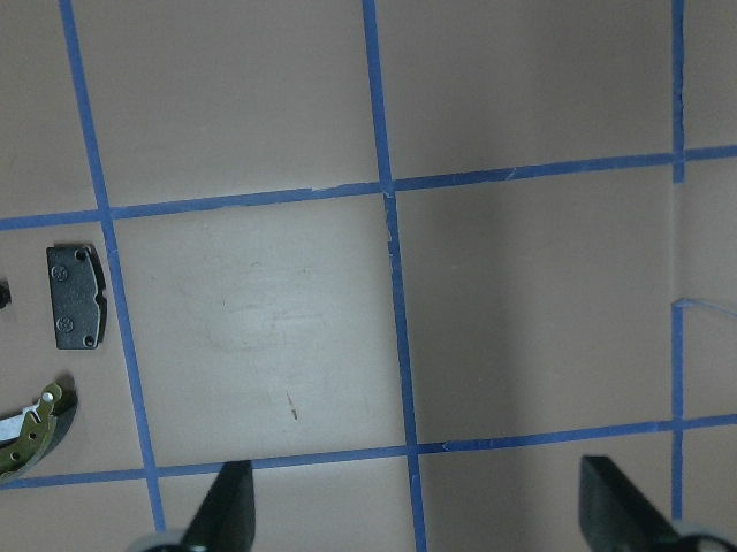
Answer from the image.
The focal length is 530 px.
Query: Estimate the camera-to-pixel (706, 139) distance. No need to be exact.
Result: 0.44 m
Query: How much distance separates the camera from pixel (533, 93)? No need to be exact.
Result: 0.43 m
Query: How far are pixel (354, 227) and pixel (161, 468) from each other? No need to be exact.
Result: 0.28 m
